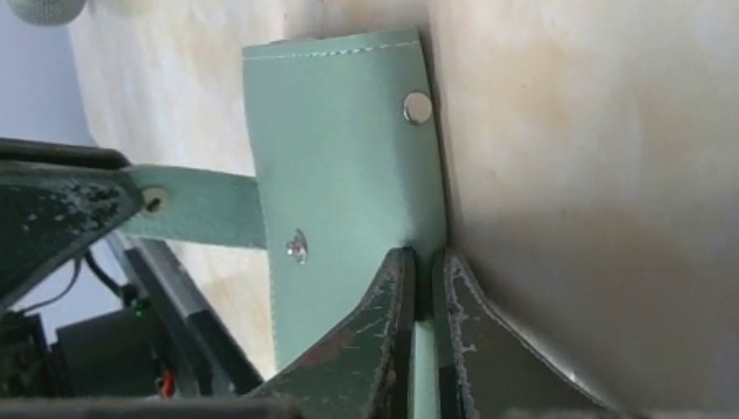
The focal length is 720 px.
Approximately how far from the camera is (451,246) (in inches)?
5.99

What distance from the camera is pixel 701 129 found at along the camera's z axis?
0.287 ft

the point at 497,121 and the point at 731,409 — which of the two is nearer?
the point at 731,409

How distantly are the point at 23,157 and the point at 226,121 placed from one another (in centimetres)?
10.1

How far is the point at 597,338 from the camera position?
11.7cm

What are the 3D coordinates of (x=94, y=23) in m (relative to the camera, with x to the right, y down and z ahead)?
(-0.188, -0.129, 0.507)

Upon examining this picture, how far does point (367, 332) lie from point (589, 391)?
0.048 m

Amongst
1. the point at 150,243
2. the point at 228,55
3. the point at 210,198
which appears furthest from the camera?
the point at 150,243

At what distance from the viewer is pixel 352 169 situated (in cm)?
15.6

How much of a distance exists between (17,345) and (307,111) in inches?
13.93

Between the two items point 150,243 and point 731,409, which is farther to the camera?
point 150,243

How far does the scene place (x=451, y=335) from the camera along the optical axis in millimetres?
98

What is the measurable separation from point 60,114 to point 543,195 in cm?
69.1

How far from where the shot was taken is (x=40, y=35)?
688 mm

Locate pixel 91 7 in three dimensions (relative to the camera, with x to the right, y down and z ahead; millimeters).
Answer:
(-188, -139, 502)

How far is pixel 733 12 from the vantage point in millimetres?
80

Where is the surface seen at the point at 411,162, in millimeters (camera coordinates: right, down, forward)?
(9, -10, 143)

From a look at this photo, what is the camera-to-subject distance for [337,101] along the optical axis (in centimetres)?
15.4

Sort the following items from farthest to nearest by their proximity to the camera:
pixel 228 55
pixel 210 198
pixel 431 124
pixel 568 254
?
pixel 228 55 > pixel 210 198 > pixel 431 124 > pixel 568 254

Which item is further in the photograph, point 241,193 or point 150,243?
point 150,243

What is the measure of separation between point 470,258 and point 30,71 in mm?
659

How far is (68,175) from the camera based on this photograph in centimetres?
18.5

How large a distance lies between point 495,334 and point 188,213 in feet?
0.410
